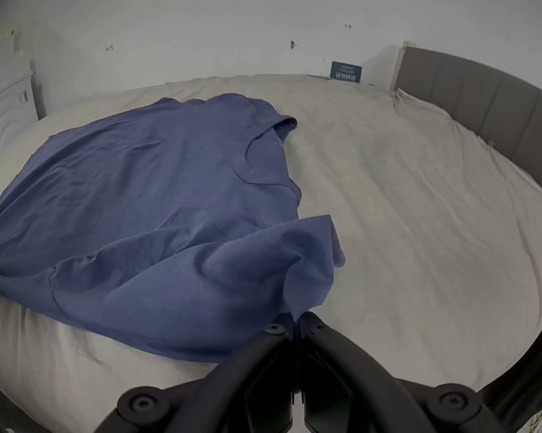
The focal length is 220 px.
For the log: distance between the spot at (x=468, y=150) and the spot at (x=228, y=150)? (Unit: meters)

About 0.594 m apart.

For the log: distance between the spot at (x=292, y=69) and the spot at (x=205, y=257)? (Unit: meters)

About 1.135 m apart.

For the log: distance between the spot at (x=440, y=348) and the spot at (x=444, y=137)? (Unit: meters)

About 0.566 m apart.

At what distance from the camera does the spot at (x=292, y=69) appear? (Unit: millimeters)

Its depth is about 958 mm.

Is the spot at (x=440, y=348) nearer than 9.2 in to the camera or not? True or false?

true

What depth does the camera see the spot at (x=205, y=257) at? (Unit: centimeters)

15.5 cm, roughly.

